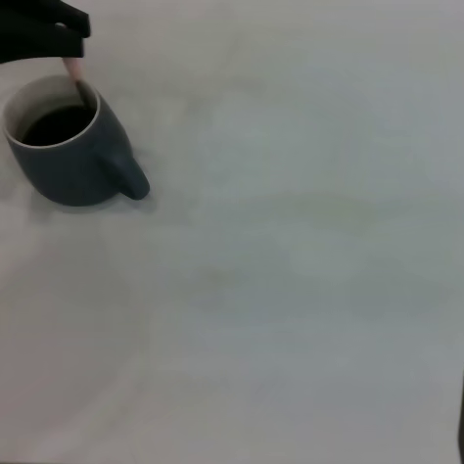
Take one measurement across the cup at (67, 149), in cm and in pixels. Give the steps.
Physical span ≈ 8.9 cm
Edge pixels: (24, 171), (119, 124)
Apparent span = √((119 - 24)² + (171 - 124)²) = 106 px
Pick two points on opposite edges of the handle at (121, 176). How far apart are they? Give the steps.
Physical span ≈ 2.9 cm
Edge pixels: (112, 183), (138, 165)
Apparent span = √((138 - 112)² + (183 - 165)²) = 32 px
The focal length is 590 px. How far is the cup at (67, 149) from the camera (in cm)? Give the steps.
Depth = focal length · physical span / apparent span = 590 · 8.9 / 106 = 49.5 cm
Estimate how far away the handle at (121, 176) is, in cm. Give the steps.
Depth = focal length · physical span / apparent span = 590 · 2.9 / 32 = 53.5 cm
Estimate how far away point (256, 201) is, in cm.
55.9
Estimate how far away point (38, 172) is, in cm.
50.7
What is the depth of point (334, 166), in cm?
58.1
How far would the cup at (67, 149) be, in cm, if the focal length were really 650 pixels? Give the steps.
Depth = focal length · physical span / apparent span = 650 · 8.9 / 106 = 54.6 cm
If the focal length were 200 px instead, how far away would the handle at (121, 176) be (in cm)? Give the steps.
Depth = focal length · physical span / apparent span = 200 · 2.9 / 32 = 18.1 cm
